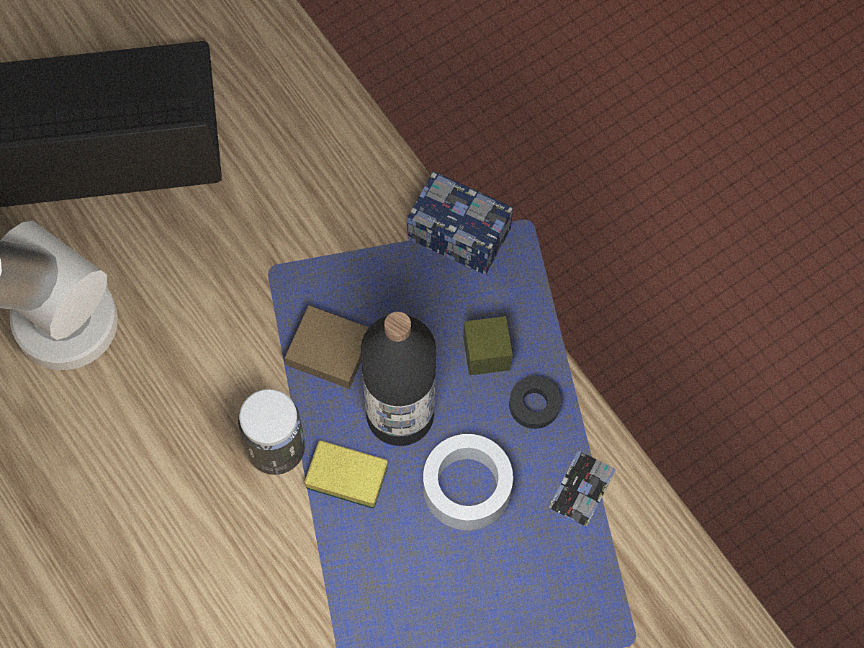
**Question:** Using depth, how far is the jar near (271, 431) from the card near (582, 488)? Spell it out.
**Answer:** Forty-one centimetres.

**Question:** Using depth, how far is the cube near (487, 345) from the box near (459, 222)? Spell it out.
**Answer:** Seventeen centimetres.

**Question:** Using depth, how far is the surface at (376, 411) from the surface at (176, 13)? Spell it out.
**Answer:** Seventy-one centimetres.

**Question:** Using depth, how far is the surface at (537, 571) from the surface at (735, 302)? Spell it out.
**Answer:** Ninety-seven centimetres.

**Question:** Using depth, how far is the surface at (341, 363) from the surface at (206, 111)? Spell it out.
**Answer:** Forty-two centimetres.

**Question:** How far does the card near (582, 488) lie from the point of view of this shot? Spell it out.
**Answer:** Two hundred twenty centimetres.

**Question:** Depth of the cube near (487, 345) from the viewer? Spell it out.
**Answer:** Two hundred twenty-two centimetres.

